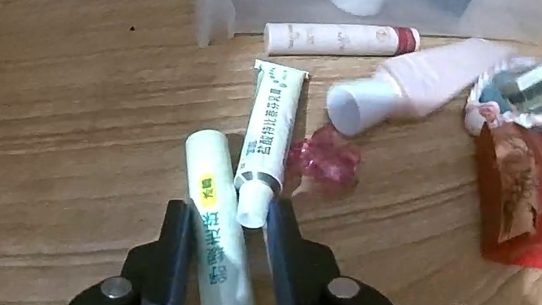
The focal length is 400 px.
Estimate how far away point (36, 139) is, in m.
0.148
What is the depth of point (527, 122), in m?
0.145
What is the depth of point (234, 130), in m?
0.160
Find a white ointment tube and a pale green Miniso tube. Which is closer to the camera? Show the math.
White ointment tube: at (273, 135), depth ≈ 13.8 cm
Pale green Miniso tube: at (227, 278), depth ≈ 10.9 cm
Comparison: 10.9 < 13.8
Closer: pale green Miniso tube
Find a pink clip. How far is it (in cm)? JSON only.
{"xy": [326, 161], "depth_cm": 15.1}
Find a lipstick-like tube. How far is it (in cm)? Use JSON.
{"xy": [338, 39], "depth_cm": 18.6}
